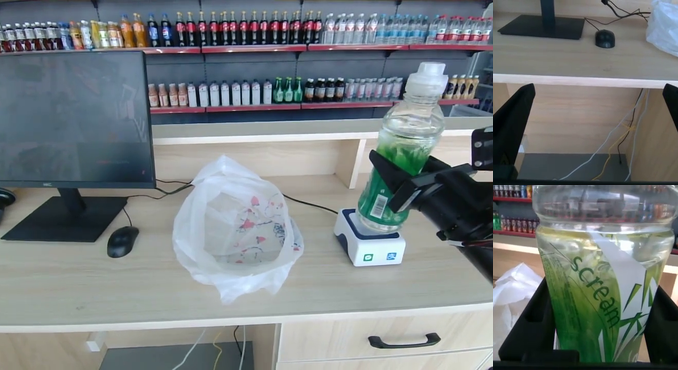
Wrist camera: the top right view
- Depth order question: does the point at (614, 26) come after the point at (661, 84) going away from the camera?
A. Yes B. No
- A
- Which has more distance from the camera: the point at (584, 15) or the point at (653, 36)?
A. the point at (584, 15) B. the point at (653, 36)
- A
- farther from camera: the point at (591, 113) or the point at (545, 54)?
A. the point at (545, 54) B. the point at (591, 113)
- B
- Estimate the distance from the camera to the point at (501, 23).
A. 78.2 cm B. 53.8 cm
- B
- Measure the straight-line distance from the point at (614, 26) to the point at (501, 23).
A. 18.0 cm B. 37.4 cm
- B
